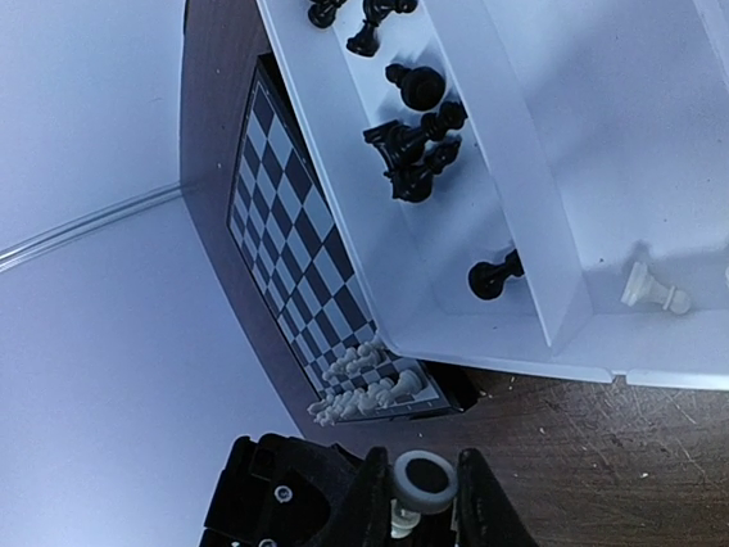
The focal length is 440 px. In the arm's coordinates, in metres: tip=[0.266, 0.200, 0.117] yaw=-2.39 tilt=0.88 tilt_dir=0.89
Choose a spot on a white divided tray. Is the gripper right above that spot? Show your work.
White divided tray: pixel (620, 91)
Where the gripper would land: (632, 289)
Gap right in the image: about -0.019 m
Gap up in the image: about 0.070 m
Image right, in the arm's axes = (cos(yaw), sin(yaw)) = (cos(-2.39), sin(-2.39)) = (-0.731, -0.683)
Image up, in the arm's axes = (-sin(yaw), cos(yaw)) = (0.683, -0.731)
Move = gap right * image right + gap up * image up = -0.019 * (-0.731, -0.683) + 0.070 * (0.683, -0.731) = (0.062, -0.038) m
Goal = tip + move = (0.266, 0.200) + (0.062, -0.038) = (0.328, 0.162) m
Distance to move = sqrt(0.062^2 + (-0.038)^2) = 0.073 m
Lined up (within 0.02 m)? 0.073 >= 0.02, so no
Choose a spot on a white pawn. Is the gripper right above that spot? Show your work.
White pawn: pixel (643, 289)
Where the gripper would land: (632, 289)
Gap right in the image: about 0.007 m
Gap up in the image: about 0.011 m
Image right, in the arm's axes = (cos(yaw), sin(yaw)) = (cos(-2.39), sin(-2.39)) = (-0.731, -0.683)
Image up, in the arm's axes = (-sin(yaw), cos(yaw)) = (0.683, -0.731)
Move = gap right * image right + gap up * image up = 0.007 * (-0.731, -0.683) + 0.011 * (0.683, -0.731) = (0.002, -0.013) m
Goal = tip + move = (0.266, 0.200) + (0.002, -0.013) = (0.268, 0.187) m
Distance to move = sqrt(0.002^2 + (-0.013)^2) = 0.013 m
Lined up (within 0.02 m)? 0.013 < 0.02, so yes
